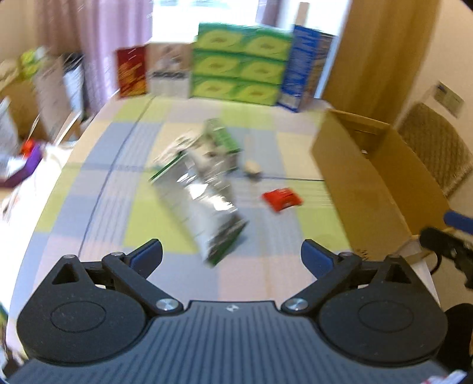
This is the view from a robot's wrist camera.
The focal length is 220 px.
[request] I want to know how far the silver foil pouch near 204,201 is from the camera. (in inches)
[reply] Roughly 12.2 inches.
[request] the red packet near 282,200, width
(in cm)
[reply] I'd say 3.9 centimeters.
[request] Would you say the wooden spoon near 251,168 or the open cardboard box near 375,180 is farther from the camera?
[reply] The wooden spoon is the farther one.
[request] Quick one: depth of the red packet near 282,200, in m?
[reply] Approximately 0.383 meters.
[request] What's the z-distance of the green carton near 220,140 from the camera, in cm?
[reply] Approximately 41.6 centimeters.
